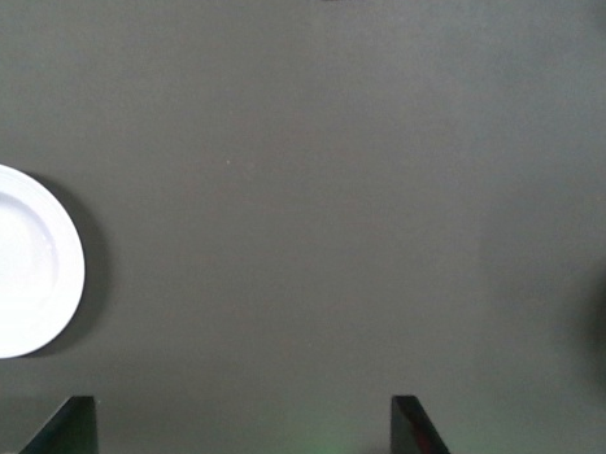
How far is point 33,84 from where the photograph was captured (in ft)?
1.746

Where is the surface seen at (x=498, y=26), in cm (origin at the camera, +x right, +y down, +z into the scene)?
(20.4, -21.0, 54.1)

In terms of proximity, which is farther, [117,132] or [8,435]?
[8,435]

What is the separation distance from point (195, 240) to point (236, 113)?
0.148 m

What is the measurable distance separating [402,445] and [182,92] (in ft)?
1.570

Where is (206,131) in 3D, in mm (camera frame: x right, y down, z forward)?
(-105, -104, 546)

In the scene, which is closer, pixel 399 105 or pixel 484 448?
pixel 399 105

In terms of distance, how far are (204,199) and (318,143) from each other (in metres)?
0.140

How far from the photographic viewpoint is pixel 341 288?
575mm

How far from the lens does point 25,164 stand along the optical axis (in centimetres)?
54.5

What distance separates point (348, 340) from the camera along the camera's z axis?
1.913 ft

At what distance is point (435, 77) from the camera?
1.792 ft

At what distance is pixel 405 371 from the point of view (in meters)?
0.590

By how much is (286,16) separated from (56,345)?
0.459 m

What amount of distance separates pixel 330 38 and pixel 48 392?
1.724 feet

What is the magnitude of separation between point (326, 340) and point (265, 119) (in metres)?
0.259

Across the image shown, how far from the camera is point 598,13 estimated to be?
0.544 metres

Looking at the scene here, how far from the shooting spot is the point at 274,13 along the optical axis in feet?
1.741

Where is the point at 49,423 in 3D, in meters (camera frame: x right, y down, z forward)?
(-0.067, 0.052, 0.126)

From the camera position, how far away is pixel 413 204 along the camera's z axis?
22.24 inches

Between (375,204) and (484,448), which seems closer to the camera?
(375,204)
